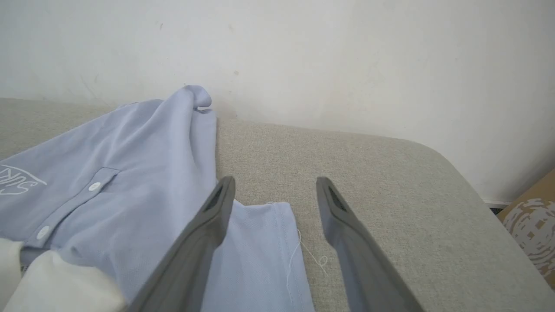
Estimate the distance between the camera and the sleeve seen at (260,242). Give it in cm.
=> In camera coordinates, the sleeve seen at (260,242) has a depth of 19.5 centimeters.
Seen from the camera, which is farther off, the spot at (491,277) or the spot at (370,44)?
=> Out of the spot at (491,277) and the spot at (370,44), the one further from the camera is the spot at (370,44).
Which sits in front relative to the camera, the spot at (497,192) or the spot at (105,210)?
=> Looking at the spot at (497,192) and the spot at (105,210), what sits nearer the lens is the spot at (105,210).
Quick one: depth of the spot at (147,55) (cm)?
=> From where the picture was taken, the spot at (147,55) is about 46.7 centimeters away.
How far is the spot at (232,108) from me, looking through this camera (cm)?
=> The camera is separated from the spot at (232,108) by 54.1 centimeters.
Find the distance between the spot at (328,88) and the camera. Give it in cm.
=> By my estimate, the spot at (328,88) is 48.7 centimeters from the camera.
